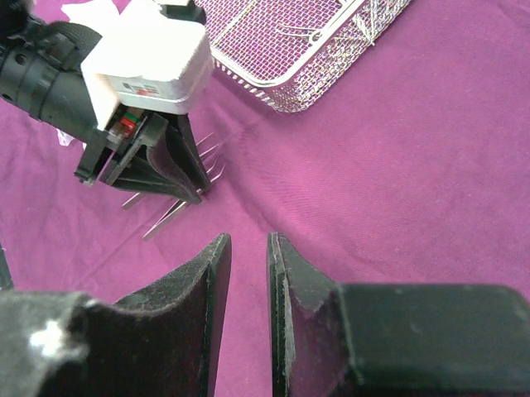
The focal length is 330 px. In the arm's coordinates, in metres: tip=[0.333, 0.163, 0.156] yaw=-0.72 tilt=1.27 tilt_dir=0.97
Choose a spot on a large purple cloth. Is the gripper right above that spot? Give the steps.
Large purple cloth: pixel (396, 182)
Going straight down, the gripper lands at: (313, 276)
Offset right in the picture ≈ 0.075 m
Offset up in the picture ≈ 0.071 m
Picture right, in the arm's axes = (cos(yaw), sin(yaw)) = (cos(-0.72), sin(-0.72)) = (0.752, -0.659)
Picture up, in the arm's axes = (-sin(yaw), cos(yaw)) = (0.659, 0.752)
Move = offset right × picture right + offset up × picture up = 0.075 × (0.752, -0.659) + 0.071 × (0.659, 0.752) = (0.103, 0.004) m
Target = tip + move = (0.333, 0.163) + (0.103, 0.004) = (0.436, 0.167) m
Distance to move = √(0.103² + 0.004²) = 0.103 m
Lined up (within 0.02 m)? 0.103 ≥ 0.02, so no
